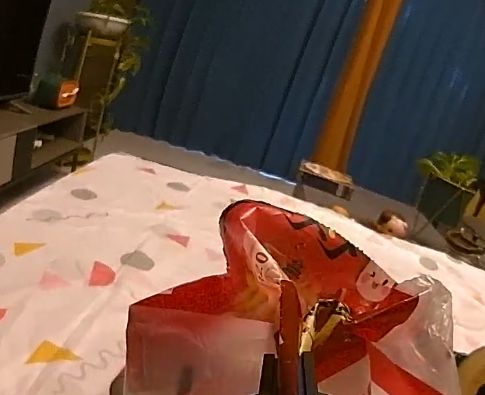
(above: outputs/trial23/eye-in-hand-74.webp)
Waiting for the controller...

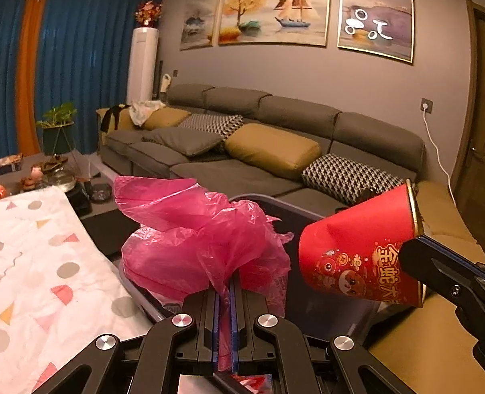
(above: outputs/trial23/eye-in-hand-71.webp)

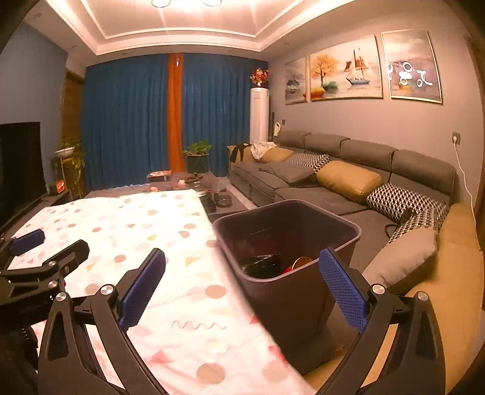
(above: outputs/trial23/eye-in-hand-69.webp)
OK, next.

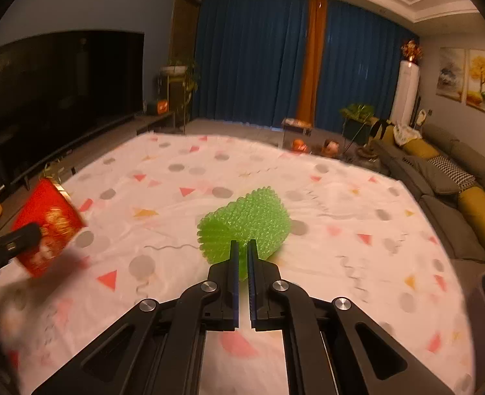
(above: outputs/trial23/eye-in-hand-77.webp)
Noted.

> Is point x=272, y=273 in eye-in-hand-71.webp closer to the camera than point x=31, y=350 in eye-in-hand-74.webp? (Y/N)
Y
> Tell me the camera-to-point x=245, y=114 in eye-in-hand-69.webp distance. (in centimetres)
334.6
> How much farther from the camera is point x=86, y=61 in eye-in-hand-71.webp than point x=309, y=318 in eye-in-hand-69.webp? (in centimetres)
195.2
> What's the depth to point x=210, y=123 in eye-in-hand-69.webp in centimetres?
317.5
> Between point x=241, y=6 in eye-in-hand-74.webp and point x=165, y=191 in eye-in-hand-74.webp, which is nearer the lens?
point x=165, y=191 in eye-in-hand-74.webp
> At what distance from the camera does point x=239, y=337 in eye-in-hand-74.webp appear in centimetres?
12.5
